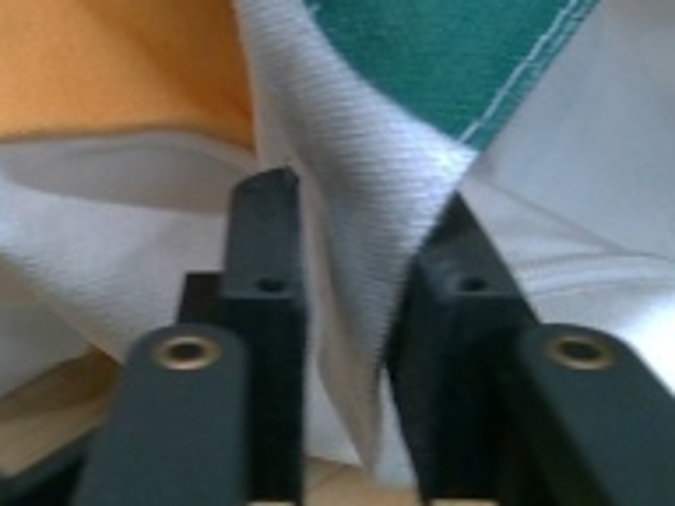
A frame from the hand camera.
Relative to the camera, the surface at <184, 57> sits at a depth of 15.1 cm.
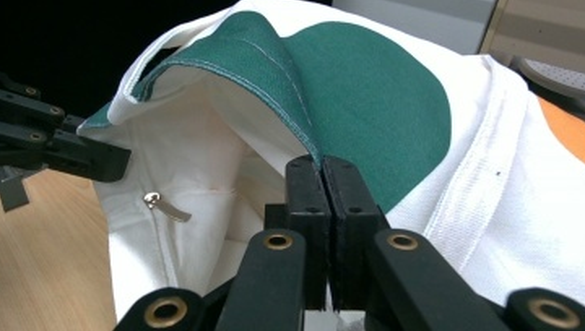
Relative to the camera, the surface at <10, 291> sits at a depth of 26.3 cm.
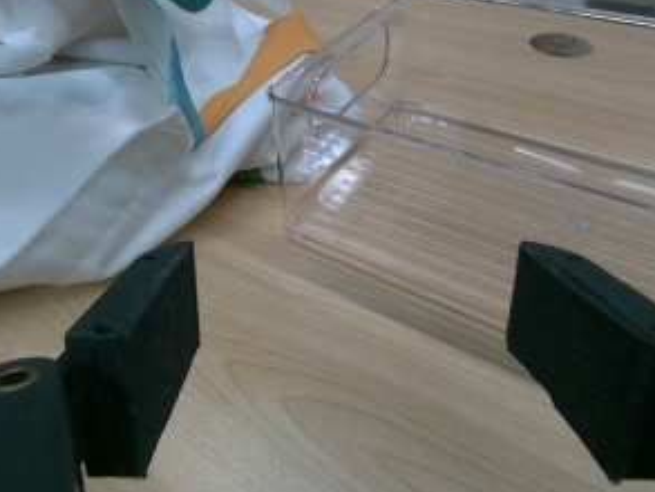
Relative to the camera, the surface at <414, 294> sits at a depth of 22.0 cm.
